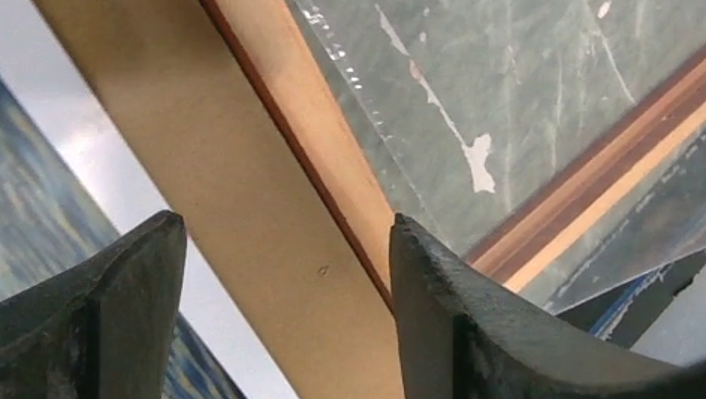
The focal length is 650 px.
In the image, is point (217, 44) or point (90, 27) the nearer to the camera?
point (90, 27)

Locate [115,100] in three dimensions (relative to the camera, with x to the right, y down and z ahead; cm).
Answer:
(-6.4, -2.6, 16.8)

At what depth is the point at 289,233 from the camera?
22.6cm

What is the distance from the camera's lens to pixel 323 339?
264 mm

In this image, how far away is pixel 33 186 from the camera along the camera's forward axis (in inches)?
6.63

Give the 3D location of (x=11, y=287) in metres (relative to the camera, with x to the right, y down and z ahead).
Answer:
(-0.098, 0.025, 0.180)

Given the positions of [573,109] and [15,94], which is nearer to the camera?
[15,94]

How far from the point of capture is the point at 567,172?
1.020 ft

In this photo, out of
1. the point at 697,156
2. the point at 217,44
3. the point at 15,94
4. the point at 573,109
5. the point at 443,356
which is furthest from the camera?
the point at 697,156

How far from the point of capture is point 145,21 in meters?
0.162

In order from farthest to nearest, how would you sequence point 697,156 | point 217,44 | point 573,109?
1. point 697,156
2. point 573,109
3. point 217,44

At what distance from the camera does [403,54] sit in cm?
22.3

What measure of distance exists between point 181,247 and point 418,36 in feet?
0.388

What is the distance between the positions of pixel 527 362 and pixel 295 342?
0.637 ft

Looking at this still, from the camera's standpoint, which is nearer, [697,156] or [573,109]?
[573,109]

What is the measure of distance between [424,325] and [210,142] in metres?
0.105

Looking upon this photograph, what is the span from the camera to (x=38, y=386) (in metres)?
0.071

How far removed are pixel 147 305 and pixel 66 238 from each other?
79mm

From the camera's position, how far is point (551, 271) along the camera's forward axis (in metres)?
0.349

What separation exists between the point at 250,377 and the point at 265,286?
4.1 cm

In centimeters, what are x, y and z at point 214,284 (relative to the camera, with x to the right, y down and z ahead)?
(-4.7, 2.9, 21.8)

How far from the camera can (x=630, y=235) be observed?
14.88 inches

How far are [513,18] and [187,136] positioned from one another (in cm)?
13.4
